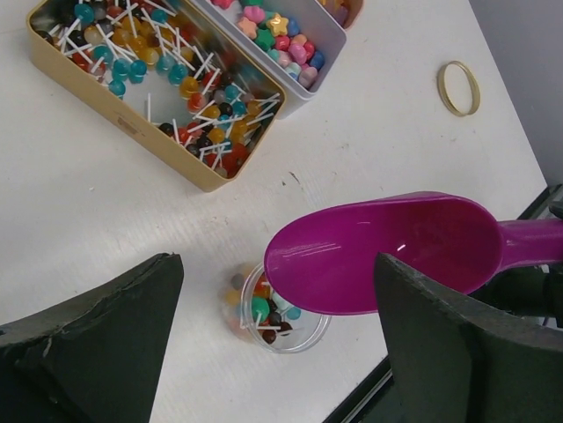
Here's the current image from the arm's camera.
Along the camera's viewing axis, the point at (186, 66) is 36.0 centimeters out.
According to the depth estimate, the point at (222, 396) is 34.0 centimeters from the camera.
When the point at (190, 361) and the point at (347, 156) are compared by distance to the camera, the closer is the point at (190, 361).
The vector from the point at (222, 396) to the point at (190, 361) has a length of 4.4 centimeters.
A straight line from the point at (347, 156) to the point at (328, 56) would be 11.4 centimeters long.
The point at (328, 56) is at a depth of 42.3 centimeters.
